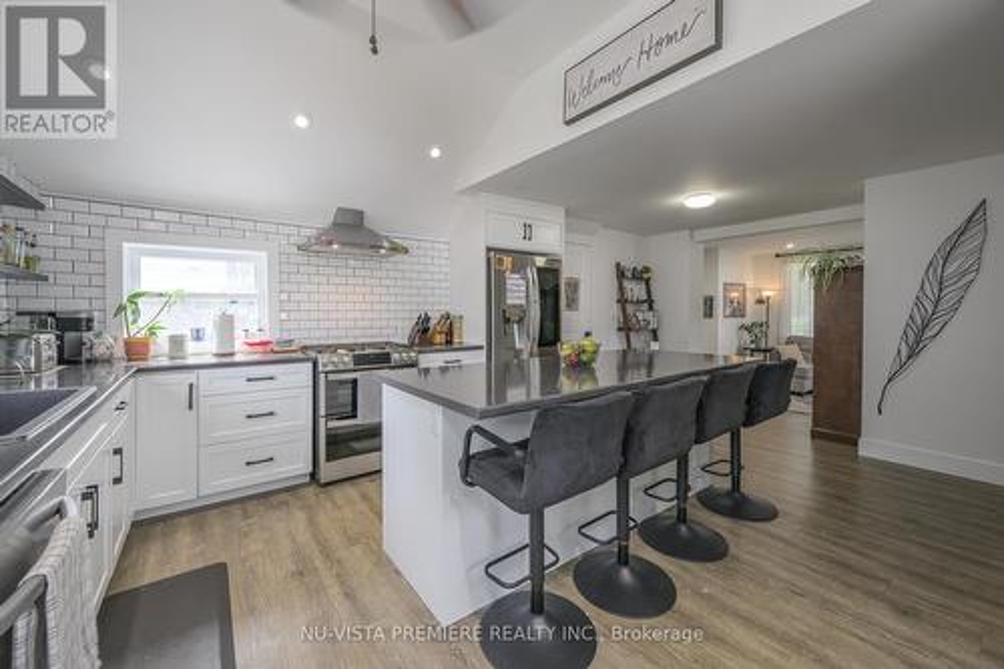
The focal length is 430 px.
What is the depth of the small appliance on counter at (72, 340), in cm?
263.4
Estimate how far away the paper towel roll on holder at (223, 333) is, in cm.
325.0
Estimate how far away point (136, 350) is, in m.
2.822
